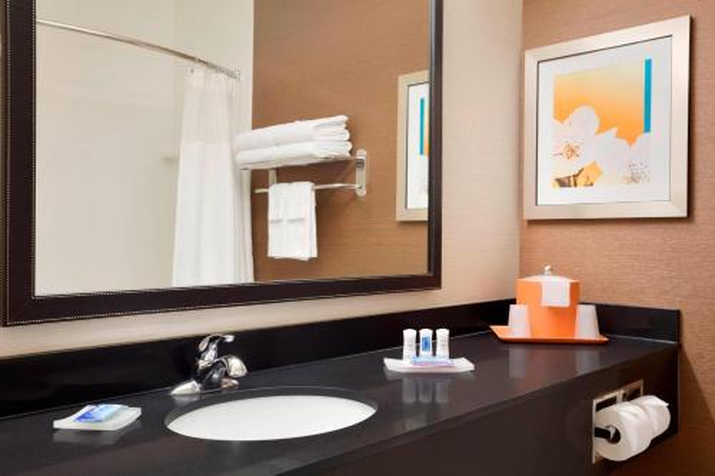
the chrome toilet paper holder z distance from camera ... 208 centimeters.
